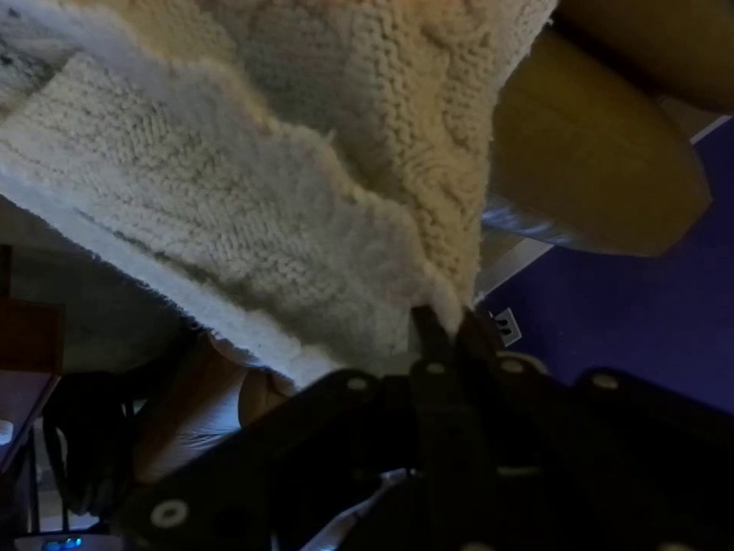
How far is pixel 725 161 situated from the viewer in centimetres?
160.5

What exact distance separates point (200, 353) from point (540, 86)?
1.363m

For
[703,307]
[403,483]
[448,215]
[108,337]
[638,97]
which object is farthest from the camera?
[108,337]

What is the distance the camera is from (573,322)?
6.131ft

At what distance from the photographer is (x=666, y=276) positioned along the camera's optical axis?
5.467 ft

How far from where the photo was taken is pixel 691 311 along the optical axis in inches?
63.42

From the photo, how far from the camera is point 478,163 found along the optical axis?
0.170m

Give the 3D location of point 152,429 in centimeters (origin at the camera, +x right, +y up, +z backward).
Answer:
(-69.7, -50.1, -178.6)

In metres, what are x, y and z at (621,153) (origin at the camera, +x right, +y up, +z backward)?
(0.200, 0.096, -0.454)

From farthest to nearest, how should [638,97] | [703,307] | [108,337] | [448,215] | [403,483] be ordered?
1. [108,337]
2. [703,307]
3. [638,97]
4. [448,215]
5. [403,483]

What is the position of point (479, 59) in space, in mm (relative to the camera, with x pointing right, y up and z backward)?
(32, 62, -164)

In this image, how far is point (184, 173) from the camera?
0.554 ft

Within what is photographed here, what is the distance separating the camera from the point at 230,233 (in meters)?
0.174

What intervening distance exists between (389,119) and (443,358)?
6.9cm

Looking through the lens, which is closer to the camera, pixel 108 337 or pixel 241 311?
pixel 241 311

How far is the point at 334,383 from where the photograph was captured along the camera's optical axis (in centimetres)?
11.8

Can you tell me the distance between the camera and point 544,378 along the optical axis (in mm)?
124

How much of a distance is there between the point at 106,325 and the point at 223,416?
1.790 ft

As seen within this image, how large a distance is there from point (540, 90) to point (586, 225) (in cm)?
16.0

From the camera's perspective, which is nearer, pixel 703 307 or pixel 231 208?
pixel 231 208

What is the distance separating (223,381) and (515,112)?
1.222 metres

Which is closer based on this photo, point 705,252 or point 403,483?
point 403,483

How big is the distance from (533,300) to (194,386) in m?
1.169
